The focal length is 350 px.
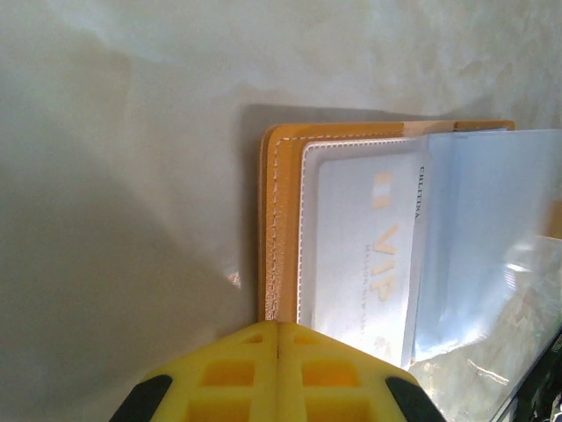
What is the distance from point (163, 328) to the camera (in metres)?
0.078

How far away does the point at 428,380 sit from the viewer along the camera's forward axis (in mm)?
173

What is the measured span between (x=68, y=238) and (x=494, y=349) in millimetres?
266

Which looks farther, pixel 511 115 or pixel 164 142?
pixel 511 115

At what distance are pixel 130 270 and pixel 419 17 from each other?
0.124 metres

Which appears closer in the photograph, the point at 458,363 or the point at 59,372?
the point at 59,372

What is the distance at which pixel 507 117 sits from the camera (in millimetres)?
183

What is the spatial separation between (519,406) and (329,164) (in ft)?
1.101

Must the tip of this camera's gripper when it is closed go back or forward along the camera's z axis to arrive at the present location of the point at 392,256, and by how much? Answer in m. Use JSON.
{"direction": "forward", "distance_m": 0.024}

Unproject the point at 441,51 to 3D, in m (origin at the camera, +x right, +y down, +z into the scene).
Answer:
(0.064, -0.063, 0.132)

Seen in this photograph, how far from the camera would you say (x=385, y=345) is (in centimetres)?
12.6

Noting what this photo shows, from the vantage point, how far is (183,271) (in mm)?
79

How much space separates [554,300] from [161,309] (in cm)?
38.0

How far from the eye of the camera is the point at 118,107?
0.065 metres

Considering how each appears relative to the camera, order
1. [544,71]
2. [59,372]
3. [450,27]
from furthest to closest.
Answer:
1. [544,71]
2. [450,27]
3. [59,372]

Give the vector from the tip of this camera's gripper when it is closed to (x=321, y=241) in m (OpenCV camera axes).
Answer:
(0.012, -0.027, 0.003)

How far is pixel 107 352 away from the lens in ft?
0.234

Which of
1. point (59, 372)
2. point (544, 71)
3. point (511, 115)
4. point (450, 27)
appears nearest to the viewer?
point (59, 372)

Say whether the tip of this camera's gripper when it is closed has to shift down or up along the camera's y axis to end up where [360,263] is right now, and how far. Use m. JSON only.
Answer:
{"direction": "up", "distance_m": 0.019}

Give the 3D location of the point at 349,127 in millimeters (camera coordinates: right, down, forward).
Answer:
(21, -24, 97)

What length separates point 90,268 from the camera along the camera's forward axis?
0.219ft

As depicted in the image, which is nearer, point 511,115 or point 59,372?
point 59,372

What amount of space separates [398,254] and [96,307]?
9.4cm

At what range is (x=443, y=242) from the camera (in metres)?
0.142

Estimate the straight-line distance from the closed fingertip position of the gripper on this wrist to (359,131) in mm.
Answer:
63

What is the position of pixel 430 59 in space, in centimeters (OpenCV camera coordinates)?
(5.8, -5.8, 12.8)
